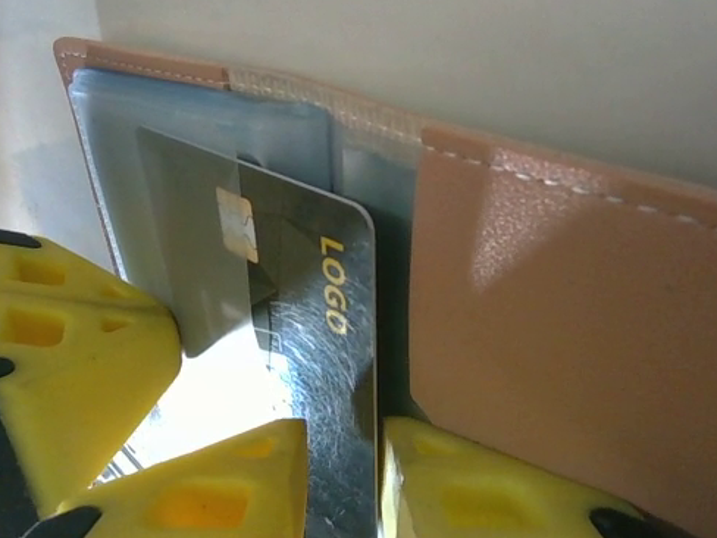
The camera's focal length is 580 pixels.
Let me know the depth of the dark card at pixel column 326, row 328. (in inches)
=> ~3.4 inches
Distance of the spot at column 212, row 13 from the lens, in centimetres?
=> ~9.3 centimetres
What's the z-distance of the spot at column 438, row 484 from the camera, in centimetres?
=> ~7.1 centimetres
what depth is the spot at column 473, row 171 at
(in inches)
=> ~2.5 inches
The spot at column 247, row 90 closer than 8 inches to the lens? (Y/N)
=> Y
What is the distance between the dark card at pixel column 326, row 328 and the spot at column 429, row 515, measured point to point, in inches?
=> ~1.2 inches
